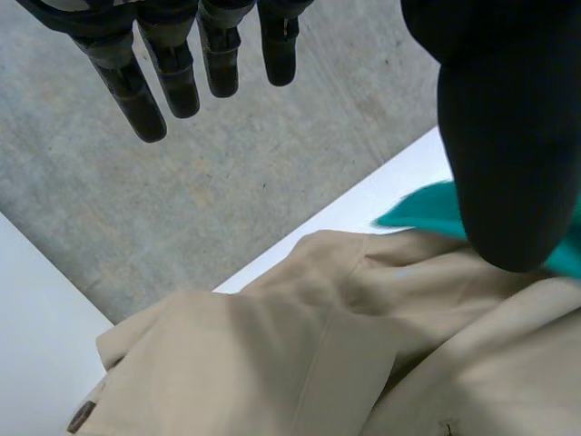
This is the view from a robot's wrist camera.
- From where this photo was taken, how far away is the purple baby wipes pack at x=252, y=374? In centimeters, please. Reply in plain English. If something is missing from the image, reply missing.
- missing
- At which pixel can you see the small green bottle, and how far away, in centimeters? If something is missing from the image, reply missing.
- missing
- Say the depth of the beige garment at x=273, y=364. In centimeters, please. Reply in plain English. If something is missing from the image, reply missing.
- It's about 19 cm away.
